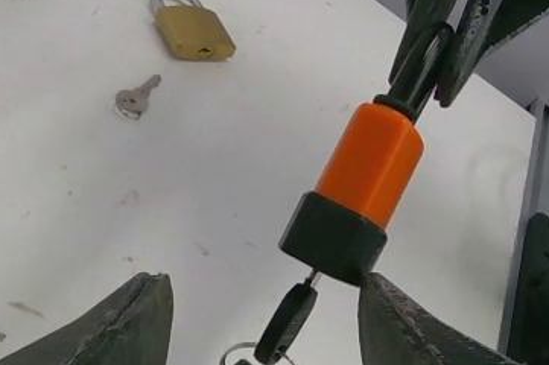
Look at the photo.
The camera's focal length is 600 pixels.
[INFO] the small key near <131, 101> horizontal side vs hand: left
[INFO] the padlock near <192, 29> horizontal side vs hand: left
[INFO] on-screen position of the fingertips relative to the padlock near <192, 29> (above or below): below
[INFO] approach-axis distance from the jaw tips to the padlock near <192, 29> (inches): 11.1
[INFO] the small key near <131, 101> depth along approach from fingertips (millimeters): 206
